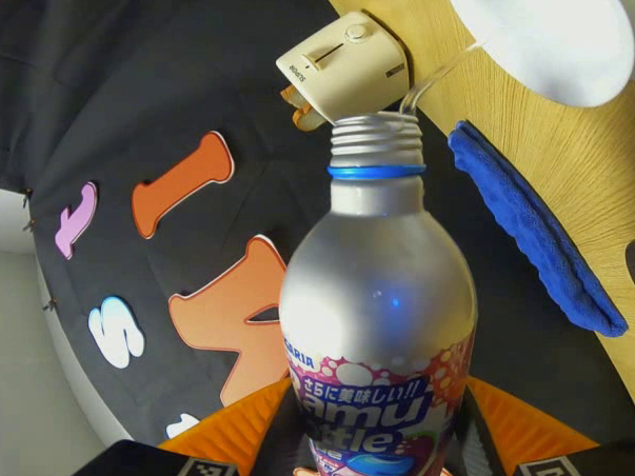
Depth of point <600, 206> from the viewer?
Depth: 194 mm.

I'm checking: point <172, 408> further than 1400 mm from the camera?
no

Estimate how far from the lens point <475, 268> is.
Maybe 481 mm.

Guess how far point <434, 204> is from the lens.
532 mm.

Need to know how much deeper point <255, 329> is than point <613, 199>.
Roughly 403 mm farther from the camera.

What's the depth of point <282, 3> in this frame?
Roughly 520 mm from the viewpoint.

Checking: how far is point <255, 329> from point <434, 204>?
Roughly 395 mm.

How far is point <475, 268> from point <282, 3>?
About 677 mm.

